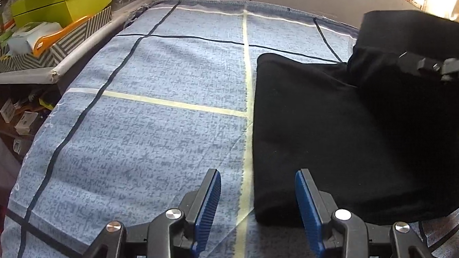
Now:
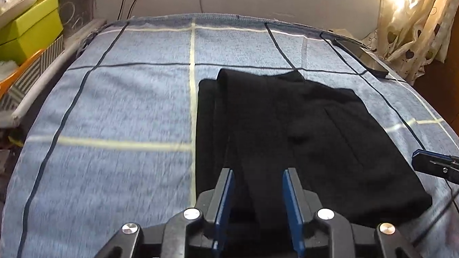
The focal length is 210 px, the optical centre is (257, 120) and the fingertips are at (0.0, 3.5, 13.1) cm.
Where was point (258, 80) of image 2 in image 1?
[305, 68]
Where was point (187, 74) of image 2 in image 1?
[242, 52]
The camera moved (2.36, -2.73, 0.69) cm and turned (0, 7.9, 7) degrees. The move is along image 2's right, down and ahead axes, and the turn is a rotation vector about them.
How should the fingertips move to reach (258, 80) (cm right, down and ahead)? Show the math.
Match in image 1: (305, 68)
Lens distortion: too large to triangulate
Depth ≈ 24.4 cm
Right of the camera = (x - centre x) * depth / focal length = (258 - 257) * 24.4 / 210 = 0.1 cm
Down from the camera = (y - centre y) * depth / focal length = (80 - 120) * 24.4 / 210 = -4.6 cm
Offset = (right, down, depth) - fingertips = (0.1, -4.6, 24.4) - (0.0, 3.5, 13.1) = (0.1, -8.1, 11.3) cm
Between the fingers? no
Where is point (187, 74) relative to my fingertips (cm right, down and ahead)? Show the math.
Match in image 1: (242, 52)
Lens distortion: small
Without the rotation = (242, 52) rotated by (0, -7.9, -7) degrees = (204, 55)
Shift in y = 55 - 74 = -19 px
Pixels from centre = 55 - 120 = -65 px
Depth = (focal length * move down - pixels from centre * move ahead) / shift = (210 * (-2.73) - (-65) * 0.69) / (-19) = (-573.3 - (-44.85)) / (-19) = -528.45 / (-19) = 27.8 cm
Right of the camera ≈ -9.7 cm
Down from the camera ≈ -6.4 cm
Offset = (right, down, depth) - fingertips = (-9.7, -6.4, 27.8) - (0.0, 3.5, 13.1) = (-9.7, -9.9, 14.7) cm
Between the fingers? no
